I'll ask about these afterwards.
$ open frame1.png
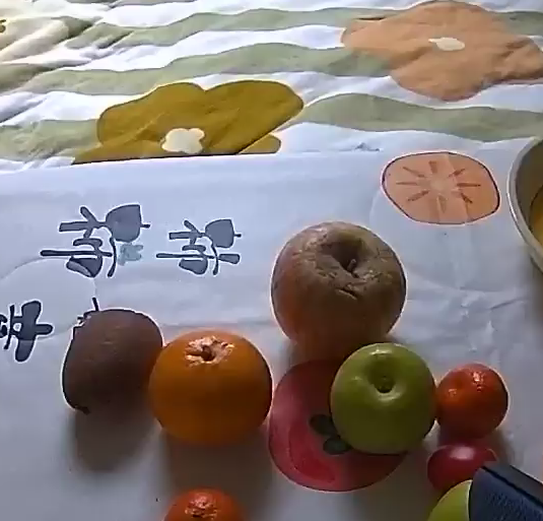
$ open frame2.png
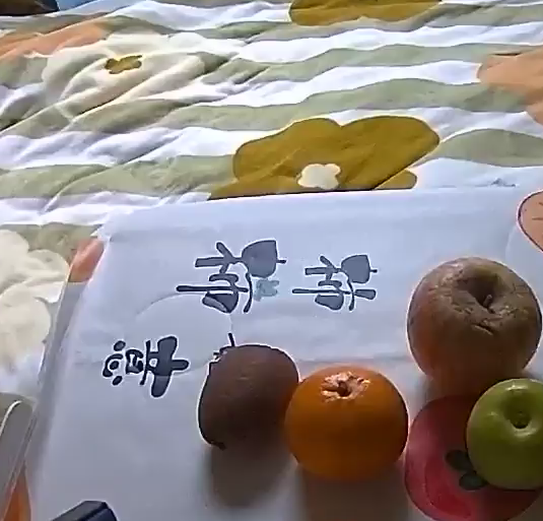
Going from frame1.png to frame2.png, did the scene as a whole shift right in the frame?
Yes.

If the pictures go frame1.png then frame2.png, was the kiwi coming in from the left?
Yes.

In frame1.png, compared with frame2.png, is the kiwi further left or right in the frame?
Left.

